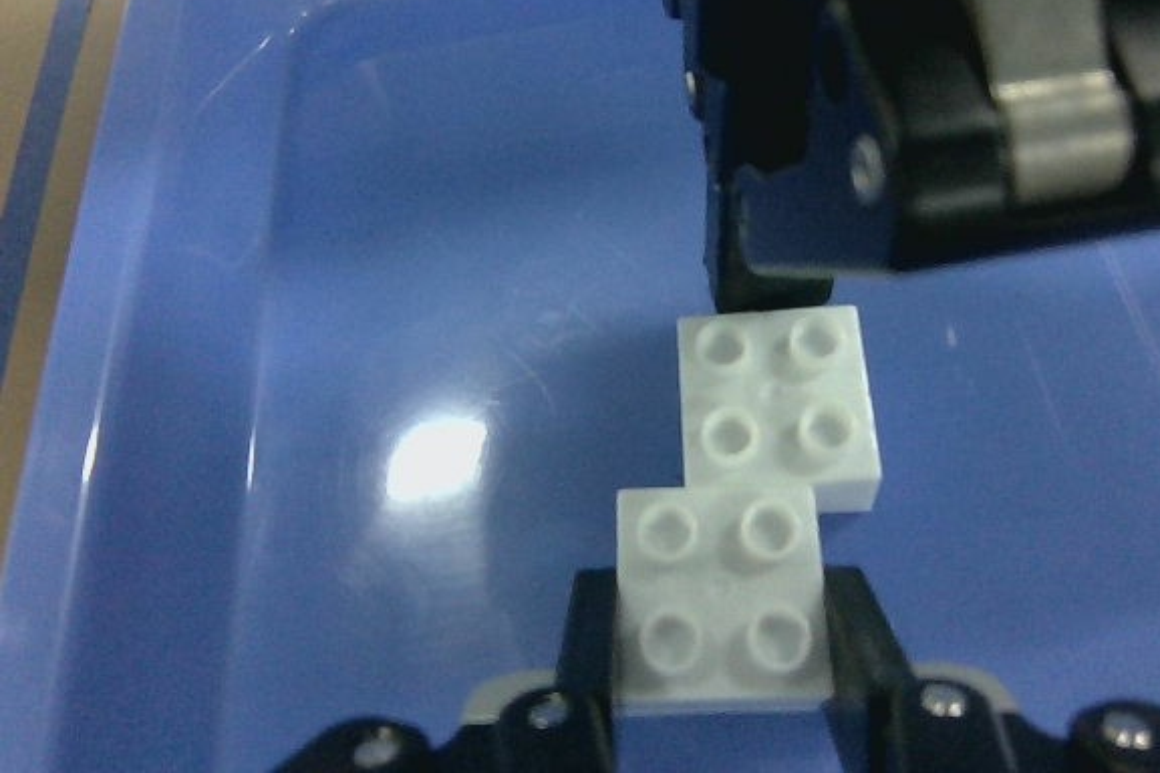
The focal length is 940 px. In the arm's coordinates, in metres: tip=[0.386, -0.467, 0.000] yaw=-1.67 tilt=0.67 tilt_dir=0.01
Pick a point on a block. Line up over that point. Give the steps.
Block: pixel (776, 409)
Spot straight below the gripper: (717, 626)
Error right in the image ~ 0.012 m
Error up in the image ~ 0.029 m
Image right, in the arm's axes = (cos(yaw), sin(yaw)) = (cos(-1.67), sin(-1.67)) = (-0.099, -0.995)
Image up, in the arm's axes = (-sin(yaw), cos(yaw)) = (0.995, -0.099)
Move = error right * image right + error up * image up = 0.012 * (-0.099, -0.995) + 0.029 * (0.995, -0.099) = (0.028, -0.015) m
New position = tip + move = (0.386, -0.467) + (0.028, -0.015) = (0.414, -0.482) m
Length of the move = sqrt(0.028**2 + (-0.015)**2) = 0.032 m
Lined up to begin with (within 0.02 m)? 0.032 >= 0.02, so no
